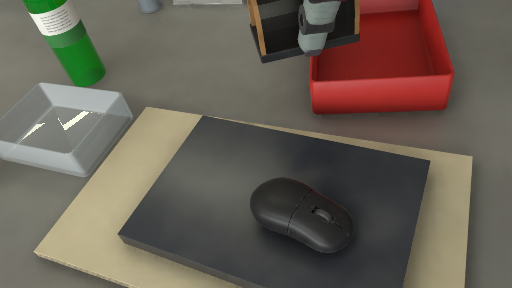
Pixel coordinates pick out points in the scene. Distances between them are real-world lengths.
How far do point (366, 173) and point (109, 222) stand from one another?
310 millimetres

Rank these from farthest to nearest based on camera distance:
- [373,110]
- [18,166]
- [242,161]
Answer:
[18,166] → [373,110] → [242,161]

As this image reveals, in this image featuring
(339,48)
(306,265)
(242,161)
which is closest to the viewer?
(306,265)

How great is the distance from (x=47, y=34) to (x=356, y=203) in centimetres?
54.1

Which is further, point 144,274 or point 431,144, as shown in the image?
point 431,144

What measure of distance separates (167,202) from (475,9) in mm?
600

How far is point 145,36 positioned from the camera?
0.824 metres

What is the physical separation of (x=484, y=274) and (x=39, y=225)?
517 mm

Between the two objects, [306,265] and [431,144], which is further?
[431,144]

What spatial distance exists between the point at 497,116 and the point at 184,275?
1.423 ft

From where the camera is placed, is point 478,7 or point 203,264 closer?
point 203,264

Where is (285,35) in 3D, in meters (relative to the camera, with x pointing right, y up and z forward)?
(0.033, 0.123, 0.471)

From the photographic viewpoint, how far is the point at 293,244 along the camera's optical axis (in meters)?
0.421

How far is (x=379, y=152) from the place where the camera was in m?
0.485

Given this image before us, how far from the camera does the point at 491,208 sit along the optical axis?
44.8 cm

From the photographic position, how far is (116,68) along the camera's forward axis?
76.1cm

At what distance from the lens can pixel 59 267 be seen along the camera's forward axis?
1.596 ft

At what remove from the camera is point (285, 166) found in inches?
19.43

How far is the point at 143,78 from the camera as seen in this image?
0.725 m

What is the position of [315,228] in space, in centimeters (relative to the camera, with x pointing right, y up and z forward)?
(5.6, -8.0, 39.5)

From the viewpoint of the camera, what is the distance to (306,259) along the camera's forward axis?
0.408 metres

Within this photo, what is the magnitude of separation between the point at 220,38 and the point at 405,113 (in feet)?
1.226

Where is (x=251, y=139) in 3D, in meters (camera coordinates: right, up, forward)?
(-0.006, 0.006, 0.534)
